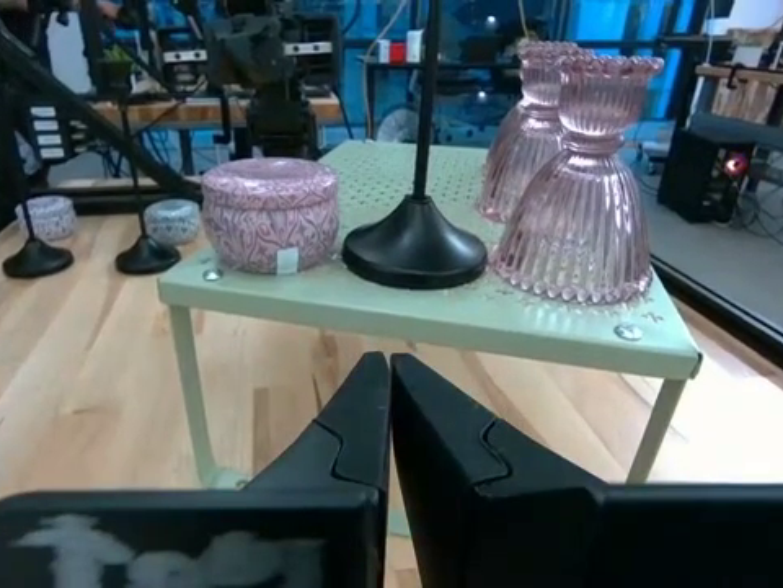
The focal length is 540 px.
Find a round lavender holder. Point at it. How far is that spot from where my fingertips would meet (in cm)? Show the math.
Where the fingertips would meet: pixel (401, 385), depth ≈ 10.9 cm
Round lavender holder: pixel (269, 209), depth ≈ 21.8 cm
Forward = object depth - fingertip depth = 21.8 - 10.9 = 10.9 cm
Right of the fingertips ≈ -4.3 cm
Down from the fingertips ≈ -5.3 cm
Distance = √(forward² + right² + down²) = √(10.9² + (-4.3)² + (-5.3)²) = 12.9 cm
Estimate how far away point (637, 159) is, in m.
4.008
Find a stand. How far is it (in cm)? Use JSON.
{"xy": [410, 252], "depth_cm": 22.8}
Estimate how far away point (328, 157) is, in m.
0.438
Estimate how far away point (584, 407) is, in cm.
36.8
